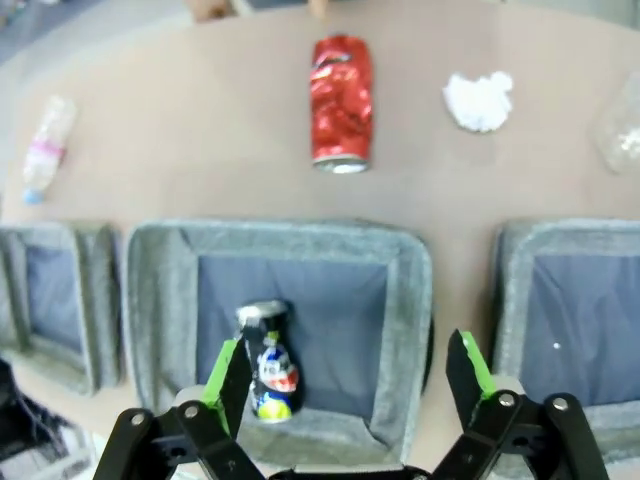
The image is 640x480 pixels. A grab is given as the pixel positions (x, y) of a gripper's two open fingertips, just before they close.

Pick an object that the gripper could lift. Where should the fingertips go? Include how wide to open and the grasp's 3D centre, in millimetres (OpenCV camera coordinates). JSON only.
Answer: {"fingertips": [[436, 84], [513, 122]], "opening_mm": 82, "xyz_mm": [148, -137, 307]}

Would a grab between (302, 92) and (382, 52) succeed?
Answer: Yes

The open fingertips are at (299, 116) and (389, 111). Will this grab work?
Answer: Yes

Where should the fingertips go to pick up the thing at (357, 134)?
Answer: [[305, 107], [382, 105]]

